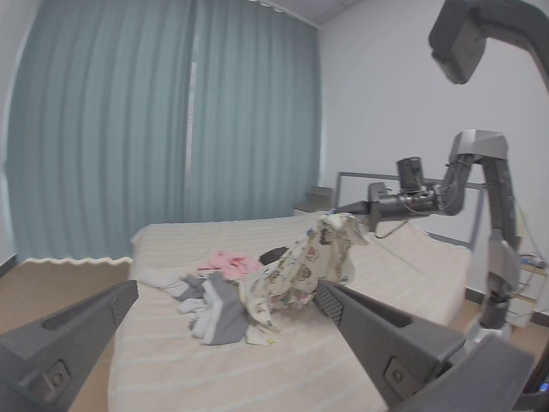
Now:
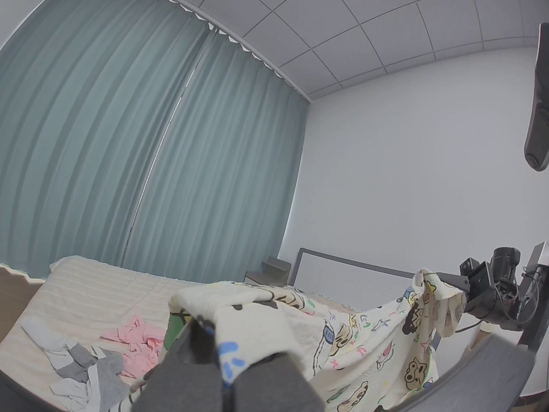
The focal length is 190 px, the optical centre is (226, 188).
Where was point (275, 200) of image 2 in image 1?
[307, 133]
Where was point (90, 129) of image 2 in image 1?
[125, 117]
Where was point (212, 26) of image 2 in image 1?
out of view
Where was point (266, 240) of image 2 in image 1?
[306, 172]
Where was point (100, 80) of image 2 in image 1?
[116, 73]
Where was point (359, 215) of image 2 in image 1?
[388, 132]
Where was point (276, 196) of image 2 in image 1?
[306, 129]
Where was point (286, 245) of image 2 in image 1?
[325, 172]
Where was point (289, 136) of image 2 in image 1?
[306, 68]
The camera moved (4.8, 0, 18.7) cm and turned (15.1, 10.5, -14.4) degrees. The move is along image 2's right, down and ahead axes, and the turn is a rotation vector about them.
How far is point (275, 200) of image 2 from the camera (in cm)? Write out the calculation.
Same point in image 1: (307, 133)
Lens distortion: small
With the camera's turn undone = (307, 133) rotated by (-15.1, -10.5, 14.4) degrees = (271, 201)
Parallax in x = 271 − 275 = -4 px, too small to triangulate
Depth by eye ≈ 217.1 cm
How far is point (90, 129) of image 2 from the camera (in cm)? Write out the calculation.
Same point in image 1: (125, 117)
Lens distortion: too large to triangulate
Depth by eye ≈ 123.0 cm
